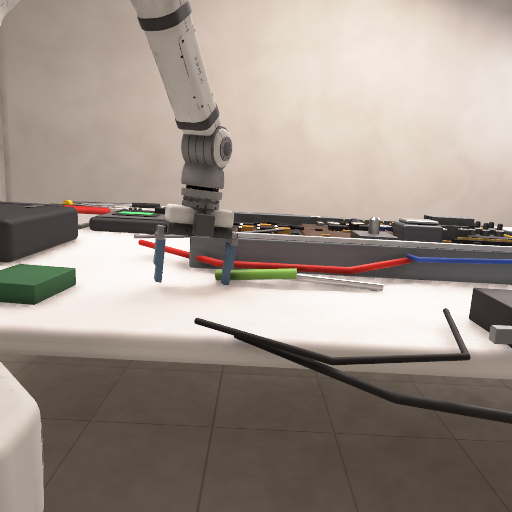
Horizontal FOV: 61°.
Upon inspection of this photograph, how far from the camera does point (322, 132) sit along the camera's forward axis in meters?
3.197

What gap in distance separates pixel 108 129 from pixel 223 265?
9.140 ft

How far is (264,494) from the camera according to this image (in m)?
1.278

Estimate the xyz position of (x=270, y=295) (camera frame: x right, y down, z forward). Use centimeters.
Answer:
(2.5, 6.7, 73.9)

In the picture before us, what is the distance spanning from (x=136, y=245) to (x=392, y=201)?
255.6 cm

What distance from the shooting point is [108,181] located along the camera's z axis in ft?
10.714

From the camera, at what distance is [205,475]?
1344 mm

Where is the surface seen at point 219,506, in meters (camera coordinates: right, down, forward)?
(-0.103, 0.704, 1.222)

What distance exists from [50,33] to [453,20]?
284.2cm

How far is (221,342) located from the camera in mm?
540

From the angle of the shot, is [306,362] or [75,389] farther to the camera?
[75,389]

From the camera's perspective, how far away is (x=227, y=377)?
1.998 metres

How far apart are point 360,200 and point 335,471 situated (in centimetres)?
225.7

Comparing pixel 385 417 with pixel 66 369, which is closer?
pixel 385 417

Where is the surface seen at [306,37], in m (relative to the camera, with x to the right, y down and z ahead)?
(0.357, -1.546, 3.079)

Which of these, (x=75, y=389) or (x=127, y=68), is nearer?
(x=75, y=389)

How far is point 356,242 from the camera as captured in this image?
90.4cm

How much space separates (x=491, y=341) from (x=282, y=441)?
45.90 inches

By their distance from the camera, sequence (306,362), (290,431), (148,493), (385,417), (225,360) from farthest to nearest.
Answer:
(385,417)
(290,431)
(148,493)
(225,360)
(306,362)

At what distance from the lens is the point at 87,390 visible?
181.5 cm

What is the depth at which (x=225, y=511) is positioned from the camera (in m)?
1.206

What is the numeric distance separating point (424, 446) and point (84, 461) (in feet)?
3.802

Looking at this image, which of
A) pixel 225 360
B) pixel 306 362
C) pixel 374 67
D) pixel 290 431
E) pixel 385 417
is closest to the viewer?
pixel 306 362
